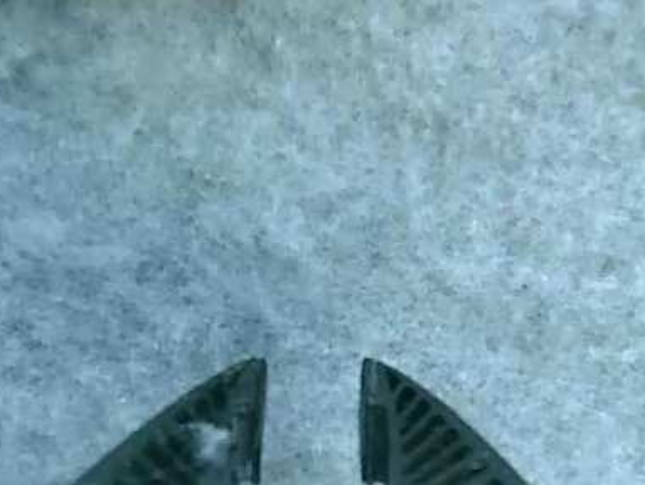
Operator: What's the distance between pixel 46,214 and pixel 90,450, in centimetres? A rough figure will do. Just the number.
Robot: 4
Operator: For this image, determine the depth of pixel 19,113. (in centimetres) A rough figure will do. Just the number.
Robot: 13
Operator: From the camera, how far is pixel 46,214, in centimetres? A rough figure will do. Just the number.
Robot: 13
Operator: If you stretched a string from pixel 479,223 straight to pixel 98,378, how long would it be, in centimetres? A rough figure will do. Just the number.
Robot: 7
